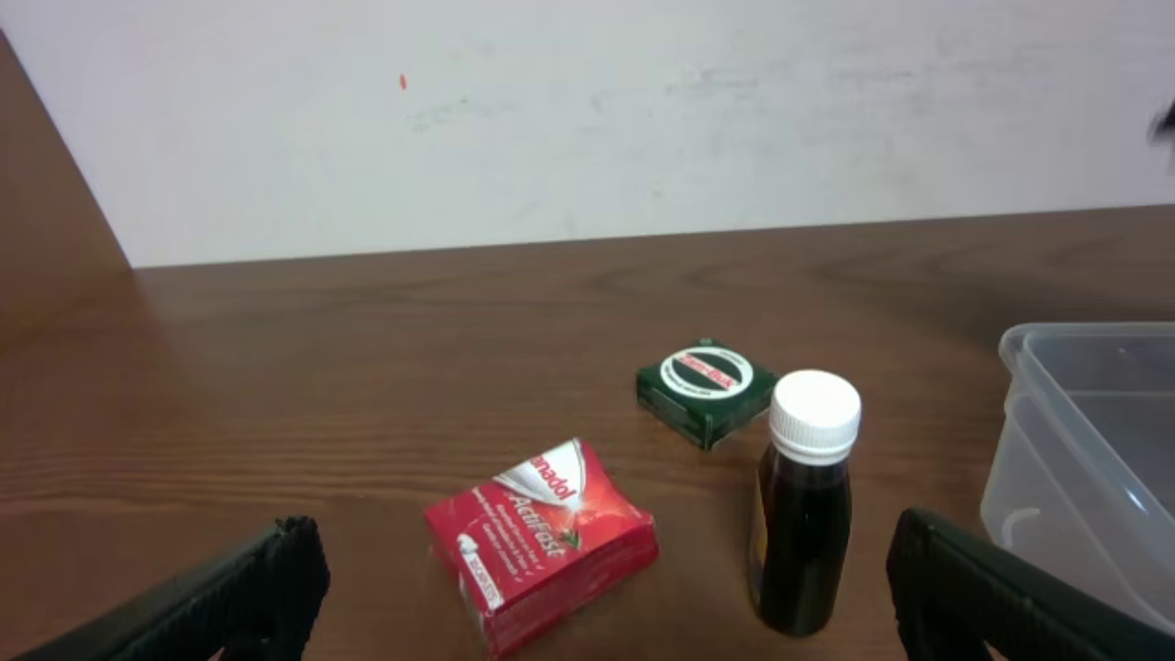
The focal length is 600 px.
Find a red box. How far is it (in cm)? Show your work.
Location: (540, 533)
Edge pixels: (460, 584), (623, 500)
Size in pixels = sqrt((623 - 460)^2 + (584 - 500)^2) = 183 px
True size: about 8.0 cm
Depth = focal length * true size / size in pixels = 600 * 8.0 / 183 = 26.2 cm
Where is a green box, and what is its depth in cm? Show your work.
Location: (704, 388)
Edge pixels: (665, 359), (750, 420)
Size in pixels = sqrt((750 - 665)^2 + (420 - 359)^2) = 105 px
True size: about 6.5 cm
Depth = focal length * true size / size in pixels = 600 * 6.5 / 105 = 37.1 cm
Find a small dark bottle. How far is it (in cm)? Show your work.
Location: (801, 516)
Edge pixels: (755, 498), (851, 508)
Size in pixels = sqrt((851 - 755)^2 + (508 - 498)^2) = 97 px
True size: about 3.4 cm
Depth = focal length * true size / size in pixels = 600 * 3.4 / 97 = 21.0 cm
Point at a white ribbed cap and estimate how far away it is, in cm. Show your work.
Location: (817, 401)
Edge pixels: (805, 463), (823, 371)
Size in pixels = sqrt((823 - 805)^2 + (463 - 371)^2) = 94 px
True size: about 3.4 cm
Depth = focal length * true size / size in pixels = 600 * 3.4 / 94 = 21.7 cm
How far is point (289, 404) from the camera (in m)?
0.43
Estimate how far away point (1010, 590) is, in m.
0.07
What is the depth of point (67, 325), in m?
0.57
